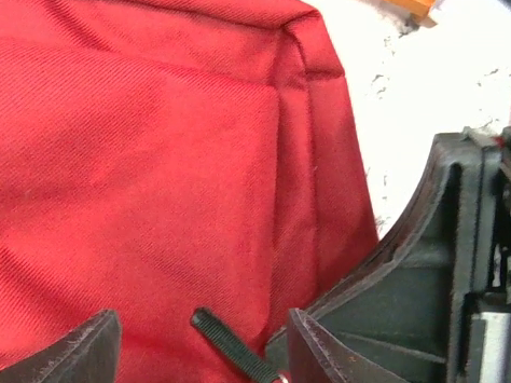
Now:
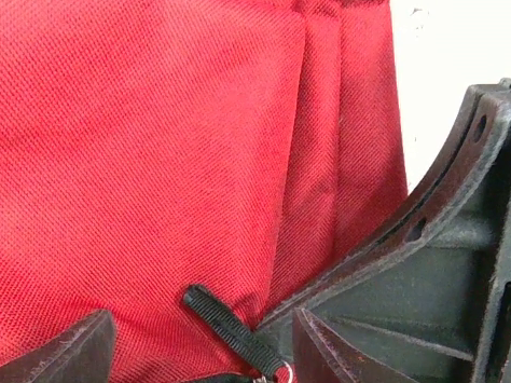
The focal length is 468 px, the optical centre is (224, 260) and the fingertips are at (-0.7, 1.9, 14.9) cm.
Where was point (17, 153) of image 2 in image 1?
[55, 203]
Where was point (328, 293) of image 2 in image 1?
[324, 310]
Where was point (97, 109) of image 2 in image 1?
[116, 167]
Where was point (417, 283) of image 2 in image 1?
[398, 299]
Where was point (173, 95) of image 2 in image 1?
[176, 154]
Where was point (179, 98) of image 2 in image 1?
[181, 157]
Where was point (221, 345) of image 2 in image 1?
[225, 360]
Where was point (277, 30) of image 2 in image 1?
[256, 101]
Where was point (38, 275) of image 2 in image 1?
[73, 298]
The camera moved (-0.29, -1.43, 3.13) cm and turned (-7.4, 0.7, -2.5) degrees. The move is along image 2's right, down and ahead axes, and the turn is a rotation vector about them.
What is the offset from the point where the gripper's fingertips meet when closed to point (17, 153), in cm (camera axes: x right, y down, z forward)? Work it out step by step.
In image 1: (55, 203)
Lens distortion: small
Corrected for the turn = (55, 203) rotated by (7.4, -0.7, 2.5) degrees = (48, 132)
Parallax in x = 48 - 17 = 31 px
Pixels from centre = 48 - 224 = -176 px
Depth = (focal length * move right - pixels from centre * move ahead) / parallax = (468 * (-0.29) - (-176) * 3.13) / 31 = (-135.72 - (-550.88)) / 31 = 415.16 / 31 = 13.4 cm
Right of the camera = (x - centre x) * depth / focal length = (17 - 224) * 13.4 / 468 = -5.9 cm
Down from the camera = (y - centre y) * depth / focal length = (153 - 260) * 13.4 / 468 = -3.1 cm
From the fingertips = (right, down, depth) - fingertips = (-5.9, -3.1, 13.4) - (-0.7, 1.9, 14.9) = (-5.2, -5.0, -1.5) cm
Between the fingers? no
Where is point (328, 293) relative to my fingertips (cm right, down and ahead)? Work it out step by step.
In image 1: (324, 310)
Lens distortion: small
Corrected for the turn = (324, 310) rotated by (7.4, -0.7, 2.5) degrees = (317, 253)
Parallax in y = 253 - 293 = -40 px
Pixels from centre = 253 - 260 = -7 px
Depth = (focal length * move down - pixels from centre * move ahead) / parallax = (468 * (-1.43) - (-7) * 3.13) / (-40) = (-669.24 - (-21.91)) / (-40) = -647.33 / (-40) = 16.2 cm
Right of the camera = (x - centre x) * depth / focal length = (328 - 224) * 16.2 / 468 = 3.6 cm
Down from the camera = (y - centre y) * depth / focal length = (293 - 260) * 16.2 / 468 = 1.1 cm
From the fingertips = (right, down, depth) - fingertips = (3.6, 1.1, 16.2) - (-0.7, 1.9, 14.9) = (4.3, -0.8, 1.3) cm
Between the fingers? maybe
